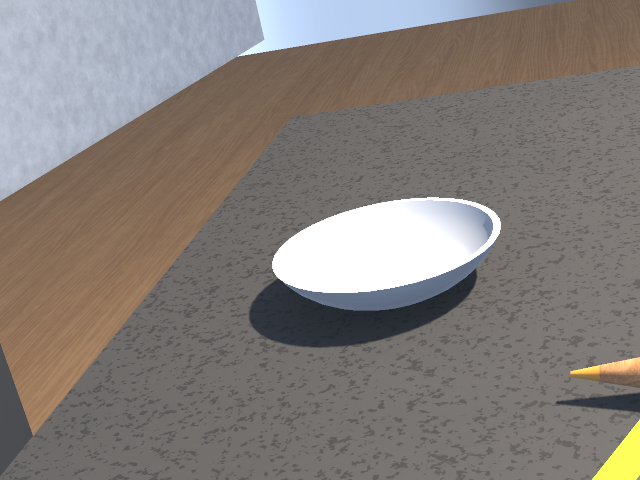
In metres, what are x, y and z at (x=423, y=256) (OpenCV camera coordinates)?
(0.044, 0.007, 0.449)

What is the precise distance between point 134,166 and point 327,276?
3329mm

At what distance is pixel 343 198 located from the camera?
55.3 cm

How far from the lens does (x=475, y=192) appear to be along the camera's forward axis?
0.520m

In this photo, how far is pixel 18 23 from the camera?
377.3 centimetres

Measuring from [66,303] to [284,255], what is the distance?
2.268 metres

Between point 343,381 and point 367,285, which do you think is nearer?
point 343,381

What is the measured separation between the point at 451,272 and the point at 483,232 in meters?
0.047

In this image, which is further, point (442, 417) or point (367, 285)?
point (367, 285)

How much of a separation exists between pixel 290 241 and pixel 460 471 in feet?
0.555

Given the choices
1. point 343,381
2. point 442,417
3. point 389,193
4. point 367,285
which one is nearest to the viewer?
point 442,417

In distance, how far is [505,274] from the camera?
1.396ft

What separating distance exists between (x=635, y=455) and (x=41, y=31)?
3.891m

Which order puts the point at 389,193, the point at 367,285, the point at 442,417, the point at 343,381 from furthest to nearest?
the point at 389,193, the point at 367,285, the point at 343,381, the point at 442,417

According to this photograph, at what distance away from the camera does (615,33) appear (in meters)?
4.047

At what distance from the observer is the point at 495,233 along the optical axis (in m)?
0.415

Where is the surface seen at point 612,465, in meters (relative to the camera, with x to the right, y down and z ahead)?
(0.066, 0.051, 0.239)

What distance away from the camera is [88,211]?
10.872ft

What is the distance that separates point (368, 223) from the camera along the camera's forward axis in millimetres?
471

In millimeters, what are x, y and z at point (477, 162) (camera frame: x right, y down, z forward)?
(83, -41, 562)

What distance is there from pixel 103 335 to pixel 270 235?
6.352ft

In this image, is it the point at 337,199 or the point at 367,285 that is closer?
the point at 367,285

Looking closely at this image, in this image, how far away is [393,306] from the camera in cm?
40.3
